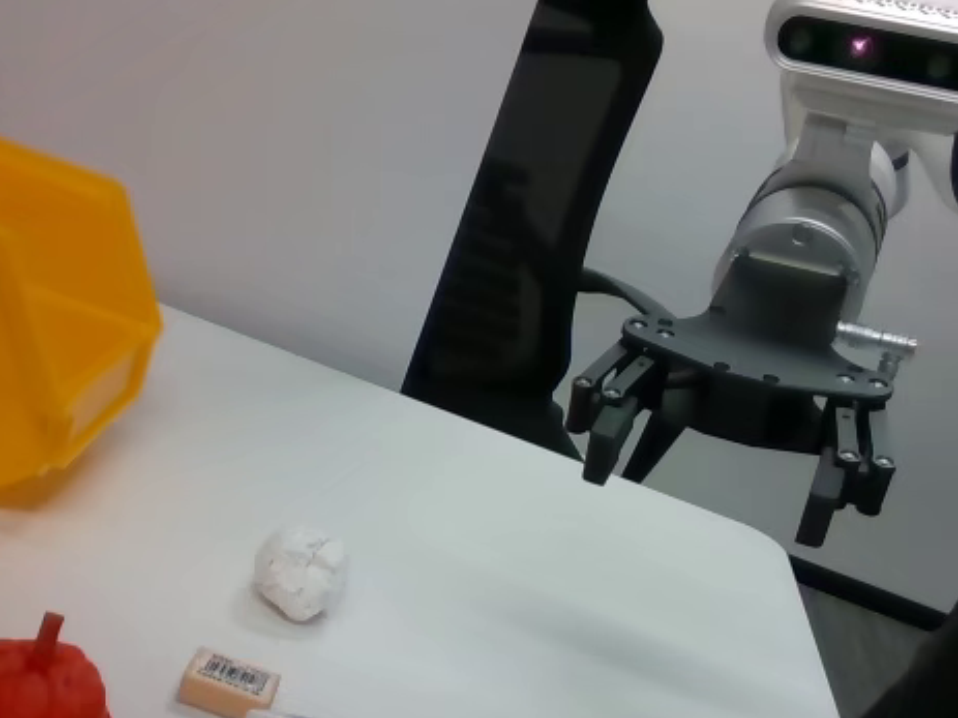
### What width must the gripper clear to close on the eraser?
(A) 0.6 cm (B) 0.3 cm (C) 2.2 cm (D) 1.1 cm
C

### Out of the paper ball and the eraser, which one is the farther away?
(A) the paper ball (B) the eraser
A

### To pick up the paper ball, how wide is it across?
(A) 2.7 cm (B) 5.5 cm (C) 3.9 cm (D) 7.7 cm
C

### What is the true length of the eraser, not its size in pixels?
(A) 0.5 cm (B) 3.3 cm (C) 1.7 cm (D) 0.9 cm
B

